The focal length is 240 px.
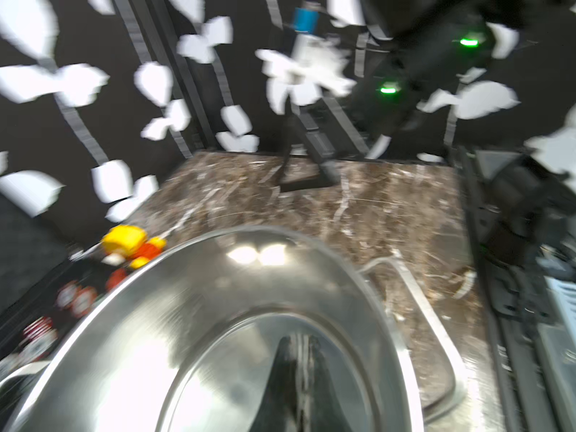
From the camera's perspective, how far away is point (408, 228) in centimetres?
42.5

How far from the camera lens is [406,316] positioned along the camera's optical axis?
1.072 feet

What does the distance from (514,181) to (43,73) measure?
75.8 centimetres

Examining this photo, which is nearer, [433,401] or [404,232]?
[433,401]

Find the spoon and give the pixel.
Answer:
(302,361)

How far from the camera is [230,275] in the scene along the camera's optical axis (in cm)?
29.5

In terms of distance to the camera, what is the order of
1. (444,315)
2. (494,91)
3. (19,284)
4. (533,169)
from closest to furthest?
(533,169), (444,315), (19,284), (494,91)

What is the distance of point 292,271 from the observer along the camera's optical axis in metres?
0.276

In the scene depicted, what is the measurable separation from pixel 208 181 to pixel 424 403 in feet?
1.927

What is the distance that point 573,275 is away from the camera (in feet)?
1.041

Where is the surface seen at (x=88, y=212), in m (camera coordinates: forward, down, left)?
(0.544, -0.007, 0.427)

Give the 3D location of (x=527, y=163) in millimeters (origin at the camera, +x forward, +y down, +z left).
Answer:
(270, -58, -285)

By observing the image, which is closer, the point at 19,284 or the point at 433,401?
the point at 433,401

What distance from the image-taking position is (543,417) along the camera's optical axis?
0.239 m

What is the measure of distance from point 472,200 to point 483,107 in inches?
8.75

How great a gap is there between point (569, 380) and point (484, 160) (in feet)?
1.327

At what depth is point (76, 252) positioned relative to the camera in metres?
0.469

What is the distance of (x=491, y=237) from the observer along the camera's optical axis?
345mm
